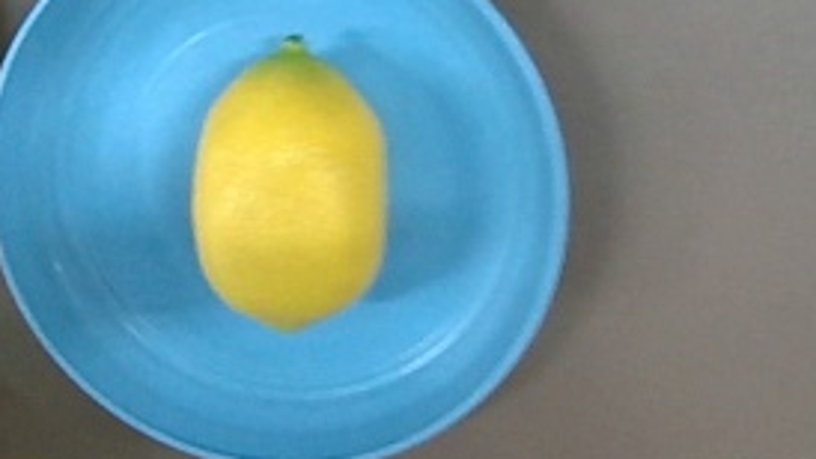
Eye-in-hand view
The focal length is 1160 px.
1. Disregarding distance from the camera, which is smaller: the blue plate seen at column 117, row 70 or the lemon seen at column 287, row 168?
The lemon.
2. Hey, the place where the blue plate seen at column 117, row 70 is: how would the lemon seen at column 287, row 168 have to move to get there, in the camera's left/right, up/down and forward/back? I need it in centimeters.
Left: 6.6 centimeters, up: 2.9 centimeters, forward: 5.2 centimeters.
